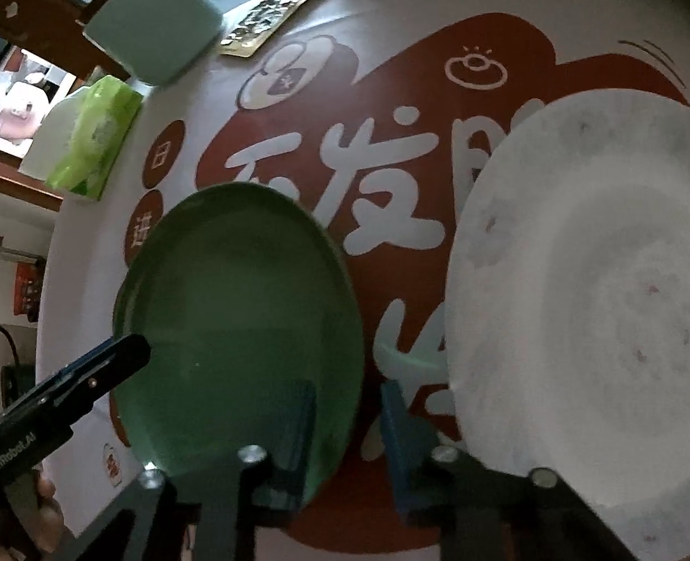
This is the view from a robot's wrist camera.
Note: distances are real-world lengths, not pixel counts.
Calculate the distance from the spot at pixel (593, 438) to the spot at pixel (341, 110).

19.6 cm.

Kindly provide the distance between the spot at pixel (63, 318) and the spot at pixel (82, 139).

19.6 cm.

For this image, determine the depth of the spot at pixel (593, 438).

9.0 cm.

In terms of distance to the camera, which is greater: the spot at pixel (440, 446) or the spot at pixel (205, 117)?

The spot at pixel (205, 117).

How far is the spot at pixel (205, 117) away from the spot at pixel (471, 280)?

23.0 cm.

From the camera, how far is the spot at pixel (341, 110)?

16.8 cm.

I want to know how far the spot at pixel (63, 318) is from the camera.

27.9 cm.

